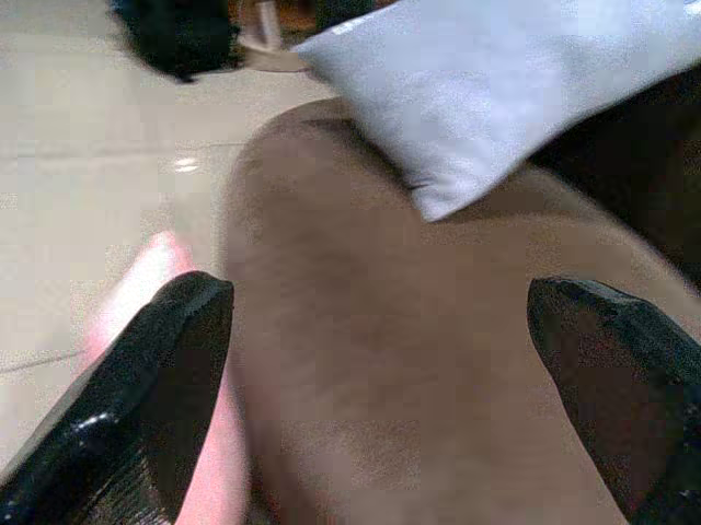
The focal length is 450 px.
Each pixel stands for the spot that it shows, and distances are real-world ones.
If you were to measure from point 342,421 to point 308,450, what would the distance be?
0.101ft

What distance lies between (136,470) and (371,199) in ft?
1.269

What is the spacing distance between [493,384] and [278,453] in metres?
0.165

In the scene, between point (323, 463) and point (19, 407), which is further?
point (19, 407)

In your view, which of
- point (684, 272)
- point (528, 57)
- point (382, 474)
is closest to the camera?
point (382, 474)

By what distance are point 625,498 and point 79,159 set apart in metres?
1.157

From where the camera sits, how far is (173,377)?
6.7 cm

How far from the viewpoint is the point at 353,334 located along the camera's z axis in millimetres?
339

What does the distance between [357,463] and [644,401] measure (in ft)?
0.838

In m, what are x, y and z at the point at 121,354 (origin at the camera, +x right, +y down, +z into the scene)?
(-0.033, 0.014, 0.064)

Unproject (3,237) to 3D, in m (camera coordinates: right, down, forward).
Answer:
(-0.636, -0.040, 0.807)

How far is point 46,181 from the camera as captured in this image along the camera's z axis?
0.920 meters

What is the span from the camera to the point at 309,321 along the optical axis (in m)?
0.348

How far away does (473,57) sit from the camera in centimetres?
40.1

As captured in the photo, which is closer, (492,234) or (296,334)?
(296,334)

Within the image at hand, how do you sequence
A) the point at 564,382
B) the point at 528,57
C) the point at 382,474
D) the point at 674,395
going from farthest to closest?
the point at 528,57 > the point at 382,474 > the point at 564,382 > the point at 674,395

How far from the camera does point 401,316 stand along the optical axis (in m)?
0.350

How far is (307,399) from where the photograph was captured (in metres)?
0.318

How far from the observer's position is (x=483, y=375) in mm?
327

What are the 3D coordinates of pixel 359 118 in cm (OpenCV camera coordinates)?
(0.8, -14.3, 44.9)

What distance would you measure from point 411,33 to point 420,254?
213mm

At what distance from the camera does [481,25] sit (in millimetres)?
407

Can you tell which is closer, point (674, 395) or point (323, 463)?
point (674, 395)
